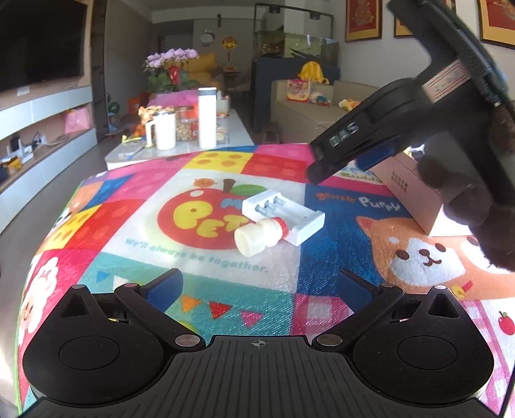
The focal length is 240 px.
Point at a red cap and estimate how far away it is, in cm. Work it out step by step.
Location: (277, 219)
Edges: (276, 217), (286, 235)
Span in the image = sqrt((286 - 276)^2 + (235 - 217)^2) = 21 px
Actual span ≈ 1.9 cm
Depth = focal length * actual span / span in the image = 240 * 1.9 / 21 = 21.7 cm
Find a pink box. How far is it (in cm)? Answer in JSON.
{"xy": [396, 171], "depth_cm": 31.2}
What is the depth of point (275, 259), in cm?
20.4
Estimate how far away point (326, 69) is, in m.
2.28
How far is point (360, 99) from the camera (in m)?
1.75
